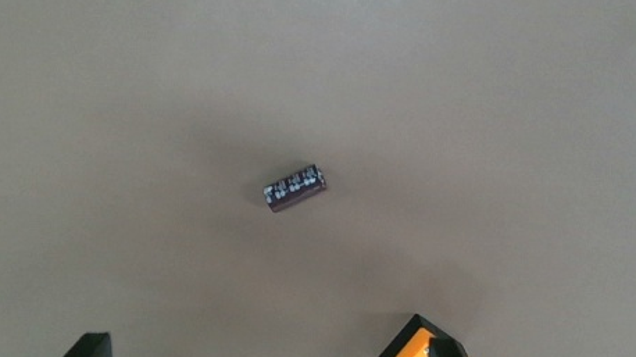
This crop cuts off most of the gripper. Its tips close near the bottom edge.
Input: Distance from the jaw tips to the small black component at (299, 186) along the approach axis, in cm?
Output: About 39.3 centimetres.
